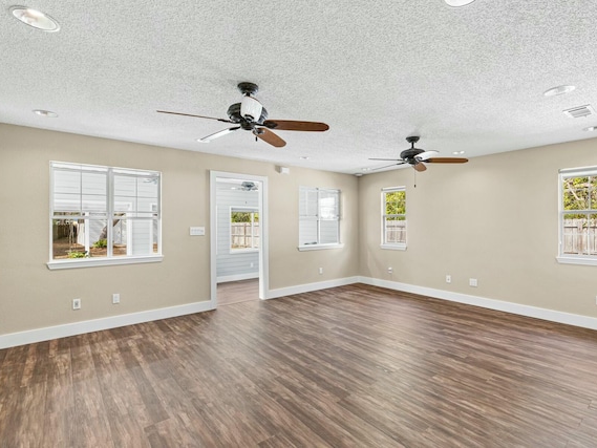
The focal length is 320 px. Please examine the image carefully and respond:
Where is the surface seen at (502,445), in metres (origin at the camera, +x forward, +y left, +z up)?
(2.01, -1.32, -1.43)

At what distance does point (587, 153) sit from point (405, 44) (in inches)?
158

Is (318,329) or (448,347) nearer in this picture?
(448,347)

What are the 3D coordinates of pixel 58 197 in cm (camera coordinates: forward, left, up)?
(507, 373, 41)

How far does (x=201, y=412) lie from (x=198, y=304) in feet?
9.71

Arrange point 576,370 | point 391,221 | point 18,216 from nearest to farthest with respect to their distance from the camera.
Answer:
point 576,370
point 18,216
point 391,221

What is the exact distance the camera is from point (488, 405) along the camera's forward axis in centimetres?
245

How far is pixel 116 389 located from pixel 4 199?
2768 mm

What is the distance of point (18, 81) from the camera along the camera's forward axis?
2.72m

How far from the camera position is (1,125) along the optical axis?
3846mm

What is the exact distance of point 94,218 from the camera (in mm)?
4494

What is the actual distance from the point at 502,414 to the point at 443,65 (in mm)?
2642

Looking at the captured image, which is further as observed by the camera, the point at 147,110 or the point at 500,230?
the point at 500,230

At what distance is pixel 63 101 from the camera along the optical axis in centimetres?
314

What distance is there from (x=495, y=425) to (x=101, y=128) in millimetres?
4992

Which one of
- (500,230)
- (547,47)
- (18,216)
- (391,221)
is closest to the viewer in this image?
(547,47)

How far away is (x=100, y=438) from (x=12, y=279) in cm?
280

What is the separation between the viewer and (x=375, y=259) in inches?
286

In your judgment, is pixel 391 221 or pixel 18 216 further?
pixel 391 221

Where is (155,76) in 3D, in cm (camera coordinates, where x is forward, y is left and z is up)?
(258, 114, 118)

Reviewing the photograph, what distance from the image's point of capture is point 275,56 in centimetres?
225

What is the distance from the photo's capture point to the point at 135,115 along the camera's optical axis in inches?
139

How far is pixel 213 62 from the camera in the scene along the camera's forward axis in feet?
7.69
